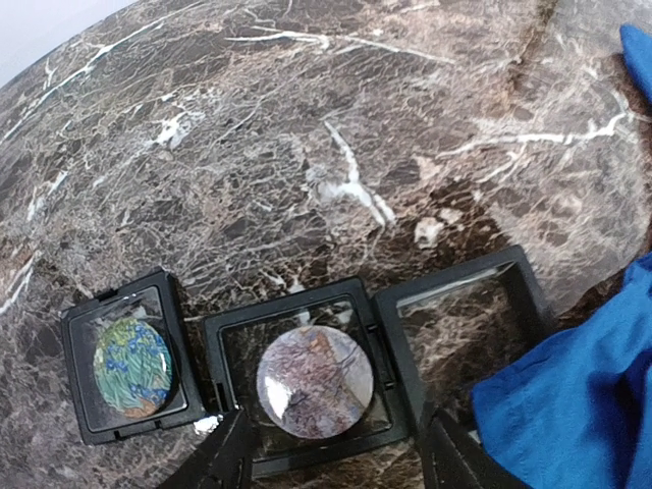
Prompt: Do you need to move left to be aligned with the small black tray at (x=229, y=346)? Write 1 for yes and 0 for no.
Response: 1

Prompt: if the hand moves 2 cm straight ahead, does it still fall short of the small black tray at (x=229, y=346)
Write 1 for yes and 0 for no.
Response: 1

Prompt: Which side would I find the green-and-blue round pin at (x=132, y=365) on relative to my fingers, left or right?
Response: left

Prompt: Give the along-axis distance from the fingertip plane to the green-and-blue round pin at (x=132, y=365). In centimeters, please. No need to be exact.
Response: 3 cm

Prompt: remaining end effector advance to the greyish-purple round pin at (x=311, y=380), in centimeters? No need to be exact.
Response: 3 cm

